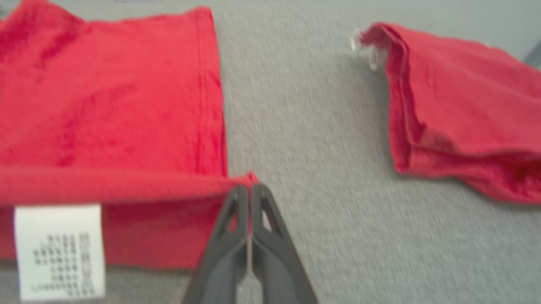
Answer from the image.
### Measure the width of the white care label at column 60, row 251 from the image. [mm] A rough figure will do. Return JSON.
{"answer_mm": 26}

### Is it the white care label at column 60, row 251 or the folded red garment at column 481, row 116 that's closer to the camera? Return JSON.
{"answer": "white care label"}

